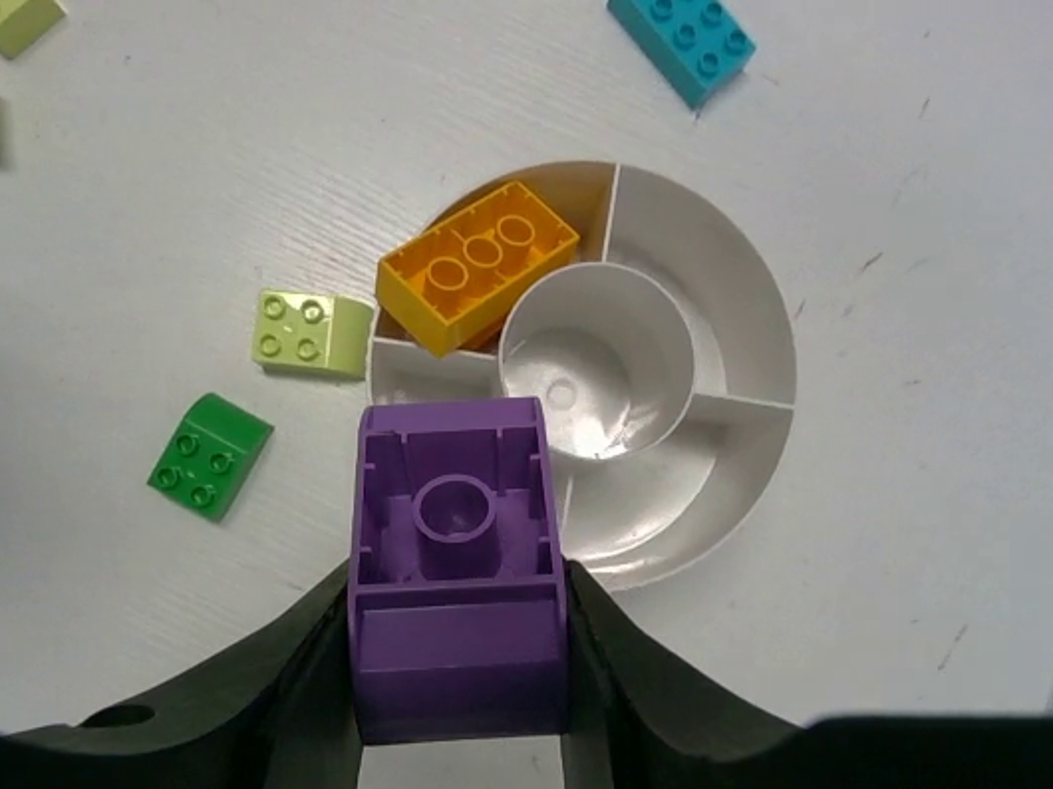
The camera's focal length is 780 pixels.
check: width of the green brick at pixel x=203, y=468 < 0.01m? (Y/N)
N

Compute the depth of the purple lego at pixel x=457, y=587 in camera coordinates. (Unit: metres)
approx. 0.116m

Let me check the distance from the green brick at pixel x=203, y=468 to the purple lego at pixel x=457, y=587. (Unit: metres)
approx. 0.248m

